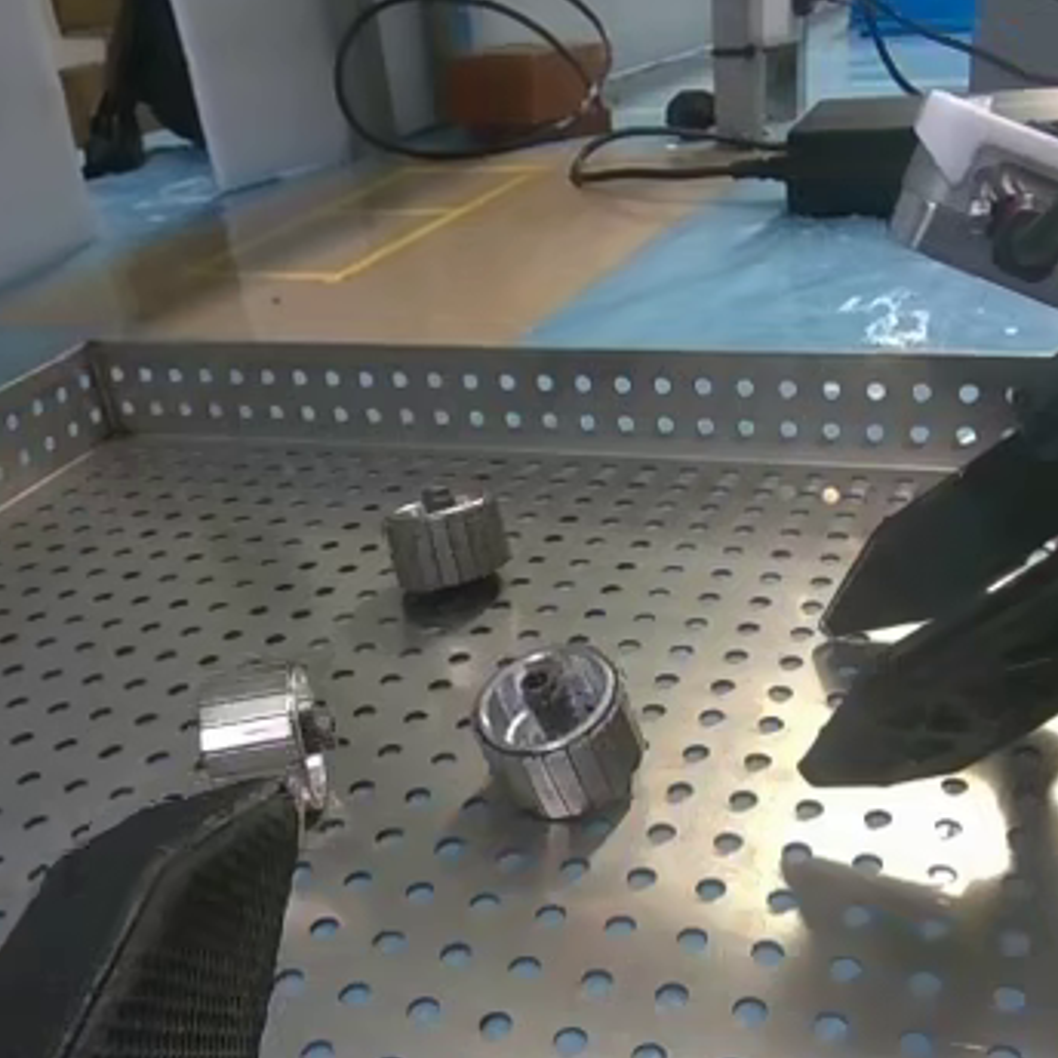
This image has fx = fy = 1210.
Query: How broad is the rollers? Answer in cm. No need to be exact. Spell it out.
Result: three centimetres
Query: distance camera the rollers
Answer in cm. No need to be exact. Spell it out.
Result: twenty-nine centimetres
